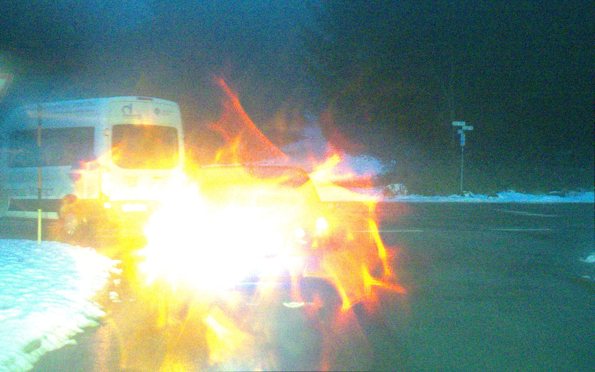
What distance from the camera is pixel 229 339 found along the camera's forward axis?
30.7 feet

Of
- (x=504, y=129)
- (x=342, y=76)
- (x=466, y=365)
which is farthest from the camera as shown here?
(x=342, y=76)

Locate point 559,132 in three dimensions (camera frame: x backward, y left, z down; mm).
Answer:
(-50608, -12596, -2356)

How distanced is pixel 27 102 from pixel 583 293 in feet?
31.2

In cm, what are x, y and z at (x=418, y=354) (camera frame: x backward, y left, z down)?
(-866, -100, 140)

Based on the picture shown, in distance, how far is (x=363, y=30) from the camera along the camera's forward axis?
57.1 metres

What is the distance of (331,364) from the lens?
8.37 meters

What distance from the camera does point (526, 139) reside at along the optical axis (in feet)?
164

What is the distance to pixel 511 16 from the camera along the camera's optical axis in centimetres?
5032

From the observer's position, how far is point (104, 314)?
34.0ft

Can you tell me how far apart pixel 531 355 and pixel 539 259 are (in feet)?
27.7

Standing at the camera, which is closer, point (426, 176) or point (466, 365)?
point (466, 365)

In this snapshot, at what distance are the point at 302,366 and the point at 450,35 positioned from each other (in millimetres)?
45349

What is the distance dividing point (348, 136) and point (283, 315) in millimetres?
46490

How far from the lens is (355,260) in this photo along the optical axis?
31.4 ft

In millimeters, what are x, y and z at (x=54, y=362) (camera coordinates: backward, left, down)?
(-8264, 1874, 1395)

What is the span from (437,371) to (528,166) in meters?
34.9

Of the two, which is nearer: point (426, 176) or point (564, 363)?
point (564, 363)

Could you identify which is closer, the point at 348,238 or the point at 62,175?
the point at 348,238

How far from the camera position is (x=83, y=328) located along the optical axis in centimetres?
952

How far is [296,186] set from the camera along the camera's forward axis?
31.4ft

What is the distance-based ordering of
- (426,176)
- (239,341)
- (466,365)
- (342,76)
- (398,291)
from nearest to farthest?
(466,365) < (239,341) < (398,291) < (426,176) < (342,76)

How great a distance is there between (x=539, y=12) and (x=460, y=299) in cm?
4125
